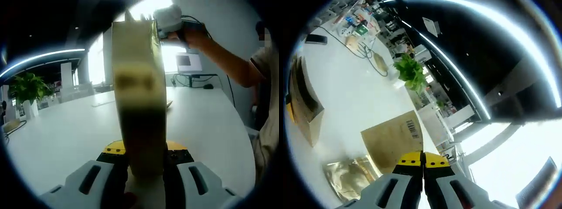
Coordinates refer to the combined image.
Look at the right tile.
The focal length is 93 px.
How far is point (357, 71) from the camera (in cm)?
38.1
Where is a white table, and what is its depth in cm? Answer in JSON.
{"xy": [352, 95], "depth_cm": 29.4}
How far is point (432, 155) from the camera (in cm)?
9.3
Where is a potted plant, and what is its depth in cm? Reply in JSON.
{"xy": [410, 71], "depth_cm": 69.2}
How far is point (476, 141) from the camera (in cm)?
277.5
